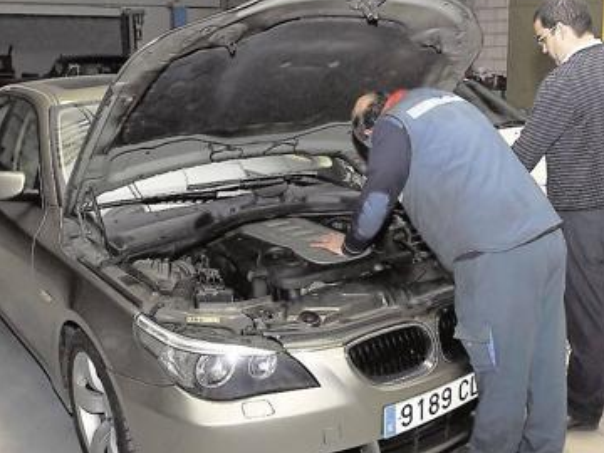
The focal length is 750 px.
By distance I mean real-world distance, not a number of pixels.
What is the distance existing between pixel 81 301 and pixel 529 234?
133 cm

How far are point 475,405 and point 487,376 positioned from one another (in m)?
0.17

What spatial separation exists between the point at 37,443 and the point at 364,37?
6.07 ft

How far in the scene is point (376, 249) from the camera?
2544 mm

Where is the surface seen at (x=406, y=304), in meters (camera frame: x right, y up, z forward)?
(0.30, -0.22, 2.12)

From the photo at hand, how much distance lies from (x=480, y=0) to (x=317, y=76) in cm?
688

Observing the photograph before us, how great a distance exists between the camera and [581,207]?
94.1 inches

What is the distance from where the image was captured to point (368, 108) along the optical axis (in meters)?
2.25

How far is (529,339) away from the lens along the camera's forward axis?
2073mm

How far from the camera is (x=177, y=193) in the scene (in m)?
2.92

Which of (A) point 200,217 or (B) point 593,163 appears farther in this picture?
(A) point 200,217

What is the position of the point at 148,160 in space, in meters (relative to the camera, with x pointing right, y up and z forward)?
(-0.56, 0.24, 2.79)

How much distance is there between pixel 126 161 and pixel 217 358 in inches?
41.9

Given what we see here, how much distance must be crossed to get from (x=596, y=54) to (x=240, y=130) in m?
1.32

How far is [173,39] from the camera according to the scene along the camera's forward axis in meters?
2.12

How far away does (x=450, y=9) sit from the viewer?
2484 mm

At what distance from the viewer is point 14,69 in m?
12.8

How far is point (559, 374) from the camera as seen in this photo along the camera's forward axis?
7.23ft

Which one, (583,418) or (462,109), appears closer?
(462,109)

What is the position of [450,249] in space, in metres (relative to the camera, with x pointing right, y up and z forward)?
(0.42, -0.06, 2.08)

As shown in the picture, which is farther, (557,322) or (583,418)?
(583,418)
